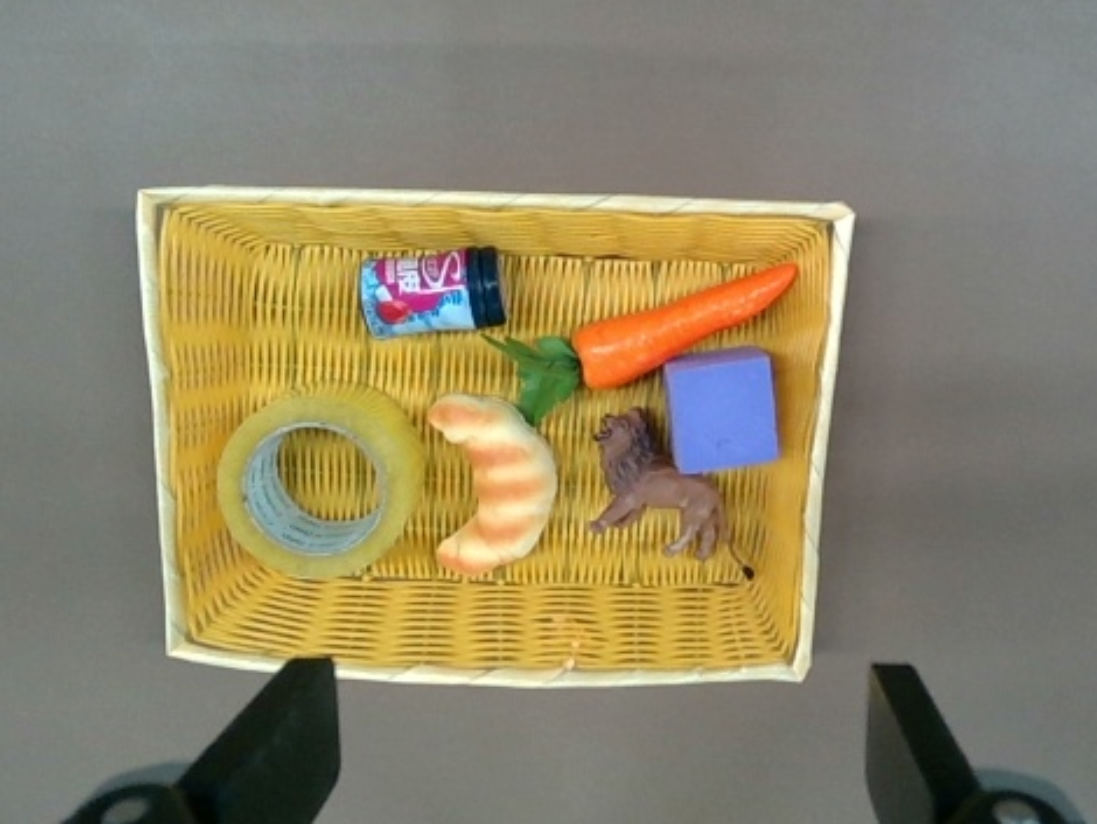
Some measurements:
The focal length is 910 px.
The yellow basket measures 14.4 in across.
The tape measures 4.6 in across.
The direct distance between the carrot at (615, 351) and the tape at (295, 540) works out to 8.9 in.
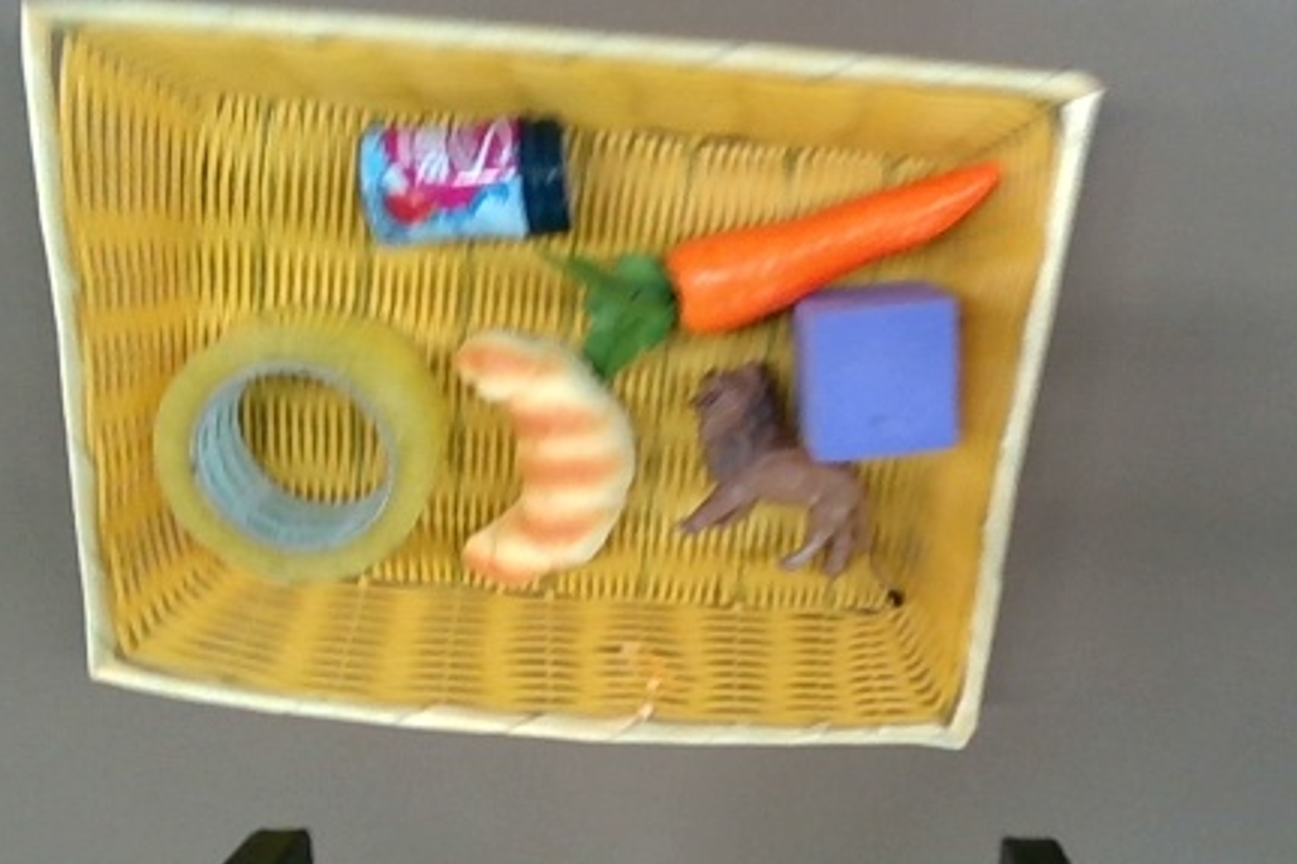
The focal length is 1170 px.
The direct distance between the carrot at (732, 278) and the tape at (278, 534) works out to 8.8 in.
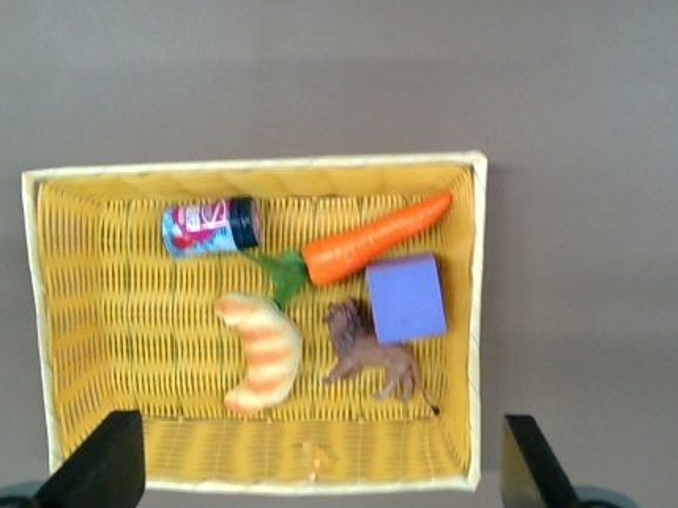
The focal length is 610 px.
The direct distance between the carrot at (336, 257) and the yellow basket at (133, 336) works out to 8.6 in.
